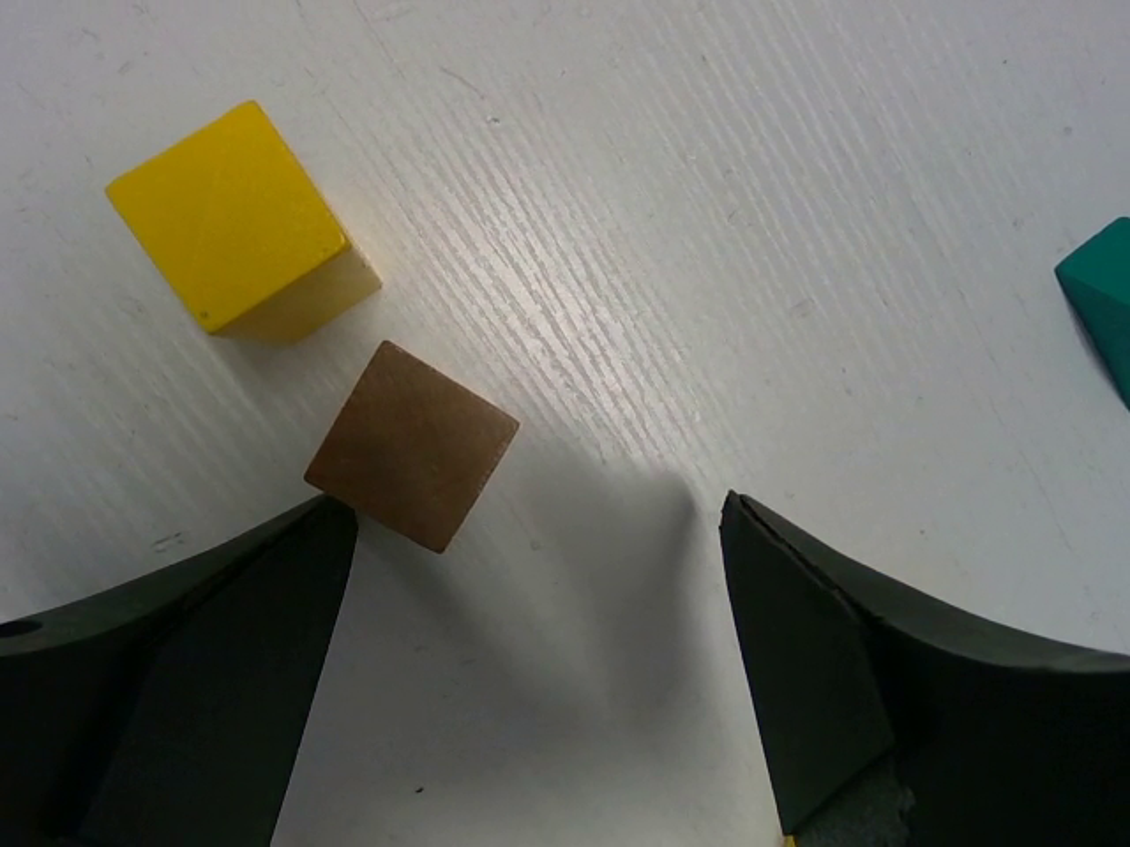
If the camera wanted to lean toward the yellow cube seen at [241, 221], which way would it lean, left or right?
left

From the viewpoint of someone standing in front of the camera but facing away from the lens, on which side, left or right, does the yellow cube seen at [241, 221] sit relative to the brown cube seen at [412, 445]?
left

